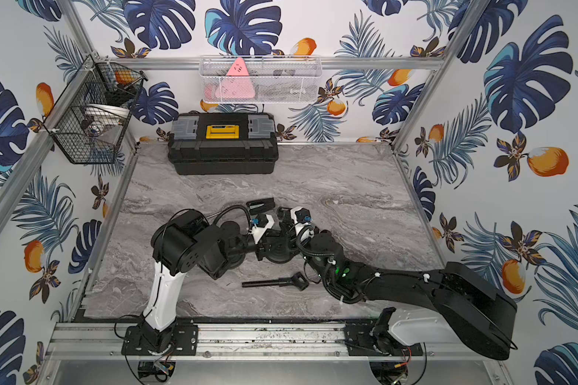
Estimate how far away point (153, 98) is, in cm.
108.1
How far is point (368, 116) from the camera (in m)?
1.158
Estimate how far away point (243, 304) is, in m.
0.824
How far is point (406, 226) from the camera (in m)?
0.985
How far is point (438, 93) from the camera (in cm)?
101.0
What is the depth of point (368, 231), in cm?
97.3
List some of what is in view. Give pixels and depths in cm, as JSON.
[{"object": "black plastic toolbox", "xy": [201, 143], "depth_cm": 99.5}, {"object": "pink triangular object", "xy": [237, 82], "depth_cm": 93.8}, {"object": "black wire basket", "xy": [88, 124], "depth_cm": 85.1}]
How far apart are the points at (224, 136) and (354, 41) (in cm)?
53.9
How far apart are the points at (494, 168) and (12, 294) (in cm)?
130.3
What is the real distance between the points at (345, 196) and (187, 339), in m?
0.726
